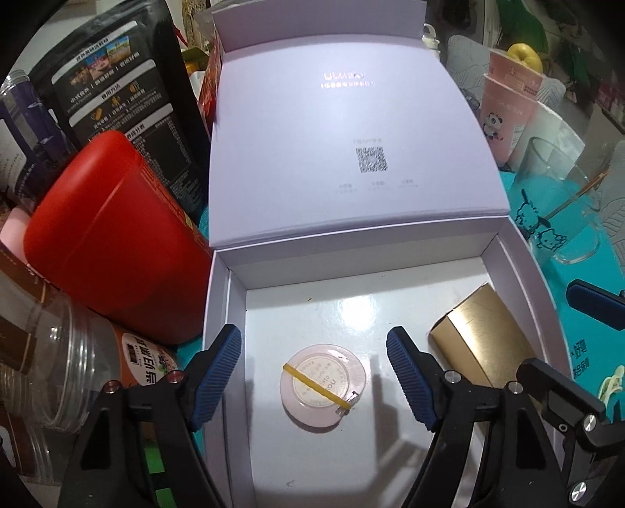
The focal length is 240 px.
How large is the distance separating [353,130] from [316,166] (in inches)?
1.55

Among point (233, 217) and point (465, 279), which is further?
point (465, 279)

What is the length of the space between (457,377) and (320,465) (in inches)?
4.34

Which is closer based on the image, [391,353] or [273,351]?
[391,353]

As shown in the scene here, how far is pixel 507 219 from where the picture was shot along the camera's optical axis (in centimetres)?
13.5

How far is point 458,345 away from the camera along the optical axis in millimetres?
120

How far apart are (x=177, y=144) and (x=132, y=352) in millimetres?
172

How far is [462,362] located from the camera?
12.1 cm

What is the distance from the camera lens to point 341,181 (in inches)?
5.57

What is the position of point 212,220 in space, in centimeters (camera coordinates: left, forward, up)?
(6.4, 14.5, 2.9)

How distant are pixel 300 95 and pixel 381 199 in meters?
0.104

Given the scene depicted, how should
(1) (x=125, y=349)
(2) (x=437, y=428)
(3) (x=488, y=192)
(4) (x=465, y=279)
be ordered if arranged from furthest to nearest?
(4) (x=465, y=279) → (3) (x=488, y=192) → (1) (x=125, y=349) → (2) (x=437, y=428)

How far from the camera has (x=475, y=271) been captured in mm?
172

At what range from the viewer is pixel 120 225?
0.090 meters

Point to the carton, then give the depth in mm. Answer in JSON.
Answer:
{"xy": [481, 336], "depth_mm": 111}

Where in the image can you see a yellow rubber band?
(311, 382)

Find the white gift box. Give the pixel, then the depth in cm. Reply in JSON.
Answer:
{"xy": [219, 297], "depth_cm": 13.9}

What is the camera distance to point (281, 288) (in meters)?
0.185

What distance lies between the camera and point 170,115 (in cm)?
14.9

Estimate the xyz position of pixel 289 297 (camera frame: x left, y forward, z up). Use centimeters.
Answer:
(1.6, 18.0, -2.5)
